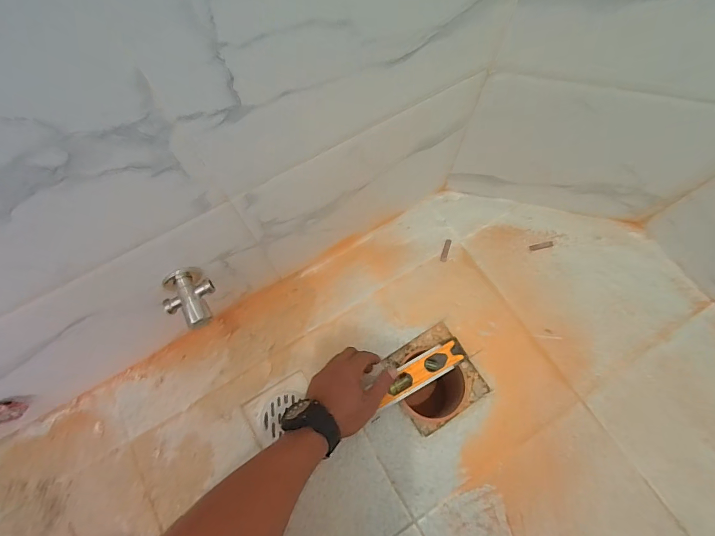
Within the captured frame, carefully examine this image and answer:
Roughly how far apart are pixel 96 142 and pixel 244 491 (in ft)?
0.986

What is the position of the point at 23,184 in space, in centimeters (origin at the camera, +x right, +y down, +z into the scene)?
(-21.7, -5.5, 23.9)

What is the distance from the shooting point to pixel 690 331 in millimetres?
568

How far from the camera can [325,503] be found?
1.660 feet

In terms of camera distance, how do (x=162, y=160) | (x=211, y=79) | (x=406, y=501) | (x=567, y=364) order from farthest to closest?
1. (x=567, y=364)
2. (x=406, y=501)
3. (x=162, y=160)
4. (x=211, y=79)

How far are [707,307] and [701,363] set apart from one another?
0.305 ft

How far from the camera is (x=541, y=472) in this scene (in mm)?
515

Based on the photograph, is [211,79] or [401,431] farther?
[401,431]

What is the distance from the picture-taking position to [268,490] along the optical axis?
1.080ft

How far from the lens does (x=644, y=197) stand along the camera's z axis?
1.820ft

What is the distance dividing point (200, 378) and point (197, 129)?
0.415 metres

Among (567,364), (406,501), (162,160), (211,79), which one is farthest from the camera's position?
(567,364)

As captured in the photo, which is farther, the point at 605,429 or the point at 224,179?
the point at 605,429

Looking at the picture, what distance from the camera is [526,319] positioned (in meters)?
0.588

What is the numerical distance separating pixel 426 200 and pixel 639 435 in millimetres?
476

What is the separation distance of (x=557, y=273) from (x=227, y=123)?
54.5cm

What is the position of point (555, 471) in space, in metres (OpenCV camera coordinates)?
(0.278, 0.285, 0.514)

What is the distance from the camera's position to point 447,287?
0.610 m

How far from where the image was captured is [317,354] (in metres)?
0.579

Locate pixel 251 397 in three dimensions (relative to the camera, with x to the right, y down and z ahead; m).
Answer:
(-0.161, 0.197, 0.558)

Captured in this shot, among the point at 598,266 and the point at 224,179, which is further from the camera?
the point at 598,266

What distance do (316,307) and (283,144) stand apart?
1.034ft

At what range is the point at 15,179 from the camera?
234 millimetres
